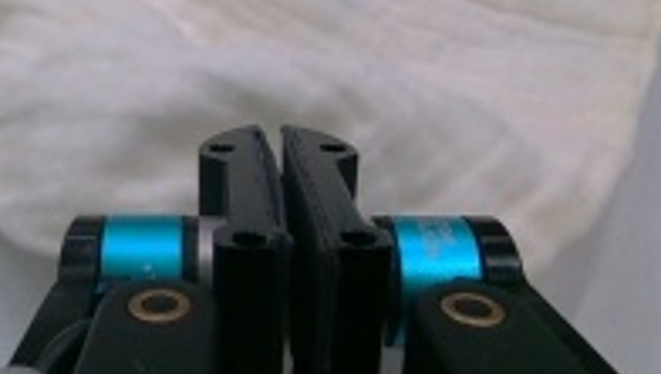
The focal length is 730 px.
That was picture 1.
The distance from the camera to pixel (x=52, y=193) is 141 millimeters.
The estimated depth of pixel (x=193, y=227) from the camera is 84 millimeters.
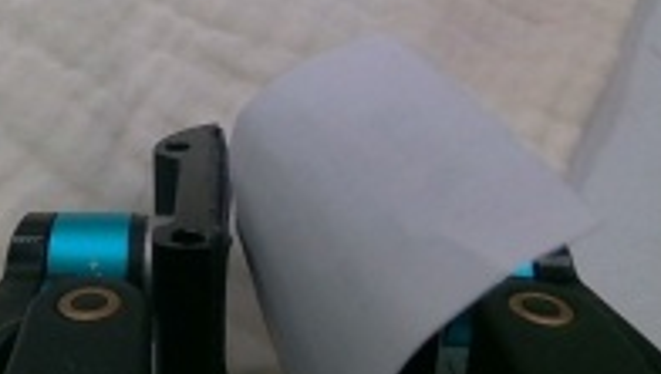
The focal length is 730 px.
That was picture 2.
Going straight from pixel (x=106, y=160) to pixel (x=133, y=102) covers 12 millimeters.
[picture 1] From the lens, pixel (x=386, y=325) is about 81 millimeters away.
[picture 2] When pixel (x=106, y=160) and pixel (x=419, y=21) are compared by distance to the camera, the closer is pixel (x=106, y=160).
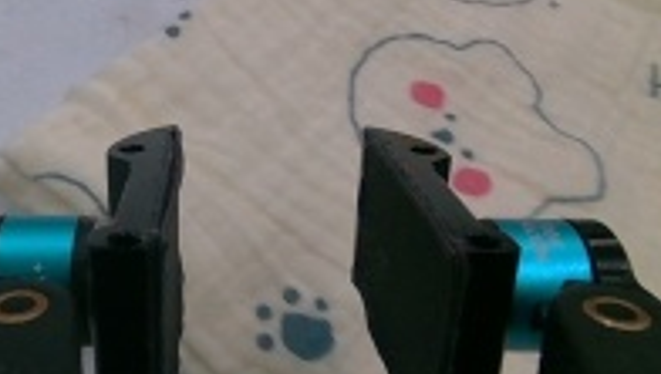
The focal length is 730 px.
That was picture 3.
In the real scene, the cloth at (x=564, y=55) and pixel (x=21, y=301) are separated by 164 millimeters, point to point.
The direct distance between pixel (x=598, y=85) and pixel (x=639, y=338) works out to 136 millimeters.
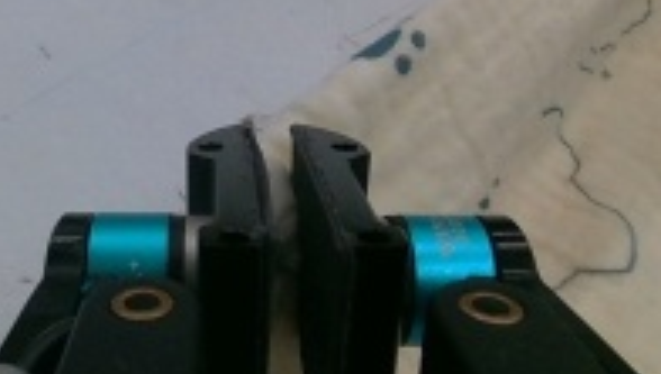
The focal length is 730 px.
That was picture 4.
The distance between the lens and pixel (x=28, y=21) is 186 millimeters.
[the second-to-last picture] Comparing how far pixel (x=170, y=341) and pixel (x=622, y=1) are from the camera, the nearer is pixel (x=170, y=341).
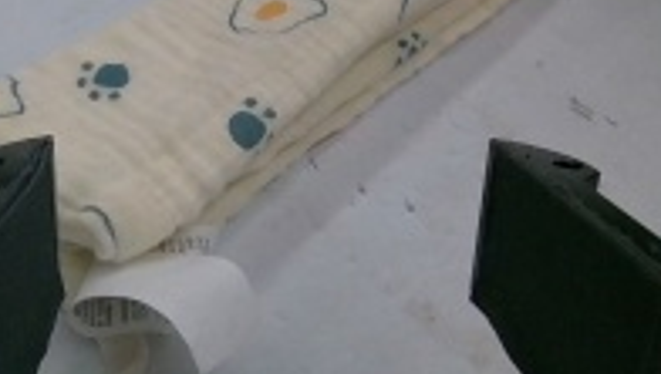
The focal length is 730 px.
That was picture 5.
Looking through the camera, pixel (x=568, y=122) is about 247 millimeters away.
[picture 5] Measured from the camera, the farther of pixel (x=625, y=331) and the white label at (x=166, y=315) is the white label at (x=166, y=315).
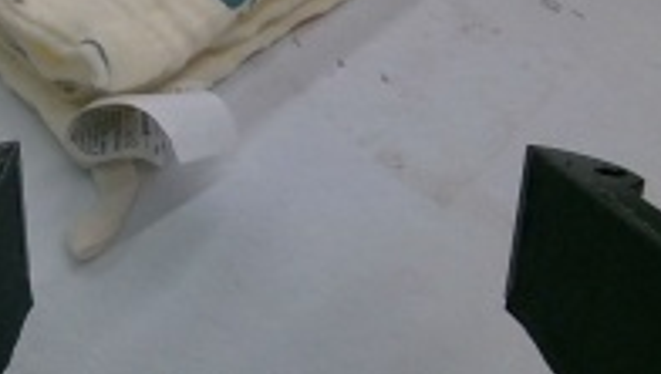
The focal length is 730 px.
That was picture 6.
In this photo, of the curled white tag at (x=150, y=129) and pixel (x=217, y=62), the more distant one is pixel (x=217, y=62).
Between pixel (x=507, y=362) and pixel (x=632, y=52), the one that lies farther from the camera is pixel (x=632, y=52).
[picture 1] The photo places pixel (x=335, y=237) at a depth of 79 millimeters.
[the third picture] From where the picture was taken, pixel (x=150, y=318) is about 72 millimeters away.
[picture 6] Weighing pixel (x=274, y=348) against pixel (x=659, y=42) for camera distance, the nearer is pixel (x=274, y=348).
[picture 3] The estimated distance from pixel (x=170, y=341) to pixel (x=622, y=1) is 181 millimeters.
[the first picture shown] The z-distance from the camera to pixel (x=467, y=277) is 82 millimeters.
